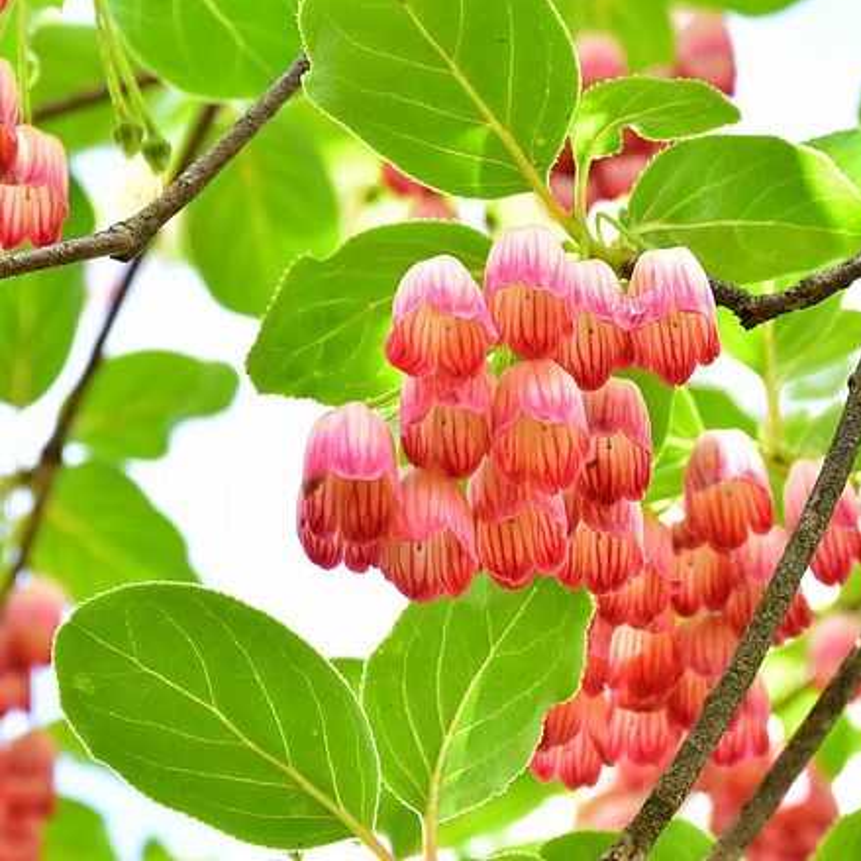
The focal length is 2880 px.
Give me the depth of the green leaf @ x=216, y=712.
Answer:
Approximately 243 mm.
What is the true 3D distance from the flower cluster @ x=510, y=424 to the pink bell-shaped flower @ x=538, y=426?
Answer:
About 2 mm apart.
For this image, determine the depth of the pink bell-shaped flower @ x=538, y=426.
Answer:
I'd say 226 mm.
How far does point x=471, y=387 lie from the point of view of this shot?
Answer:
I'd say 228 mm.
